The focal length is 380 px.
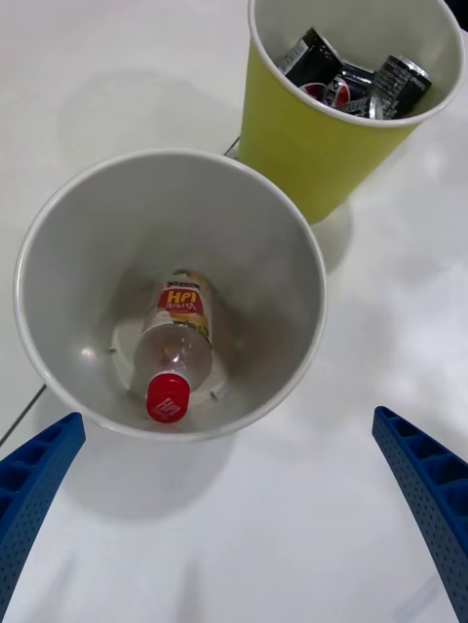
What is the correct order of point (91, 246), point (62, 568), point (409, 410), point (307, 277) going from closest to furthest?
1. point (307, 277)
2. point (91, 246)
3. point (62, 568)
4. point (409, 410)

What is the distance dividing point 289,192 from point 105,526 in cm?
43.0

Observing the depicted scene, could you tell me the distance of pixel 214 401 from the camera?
0.427 m

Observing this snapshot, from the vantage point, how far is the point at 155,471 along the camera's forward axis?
0.430m

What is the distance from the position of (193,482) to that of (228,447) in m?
0.055

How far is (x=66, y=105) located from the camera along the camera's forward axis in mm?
531

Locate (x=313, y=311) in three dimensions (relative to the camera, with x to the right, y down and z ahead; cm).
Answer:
(5.8, -0.2, 27.7)

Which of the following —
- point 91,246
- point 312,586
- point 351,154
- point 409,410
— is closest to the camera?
point 91,246

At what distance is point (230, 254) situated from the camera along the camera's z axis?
38.1cm

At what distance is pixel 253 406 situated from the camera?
263mm

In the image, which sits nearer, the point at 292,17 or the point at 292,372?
the point at 292,372

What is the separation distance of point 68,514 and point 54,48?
2.060 feet

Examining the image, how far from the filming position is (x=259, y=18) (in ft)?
1.210

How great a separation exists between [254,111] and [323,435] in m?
0.375

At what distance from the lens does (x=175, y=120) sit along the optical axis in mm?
552

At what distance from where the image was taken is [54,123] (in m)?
0.522

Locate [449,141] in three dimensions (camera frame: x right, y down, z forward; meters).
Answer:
(0.357, -0.283, 0.624)

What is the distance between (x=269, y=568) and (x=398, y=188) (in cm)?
54.6

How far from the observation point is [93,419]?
0.223 meters

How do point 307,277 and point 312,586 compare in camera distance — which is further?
point 312,586

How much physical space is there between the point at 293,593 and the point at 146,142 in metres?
0.591

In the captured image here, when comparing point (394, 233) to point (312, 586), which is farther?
point (394, 233)

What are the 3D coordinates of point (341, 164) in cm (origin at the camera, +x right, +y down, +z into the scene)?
(11.0, -15.1, 38.7)
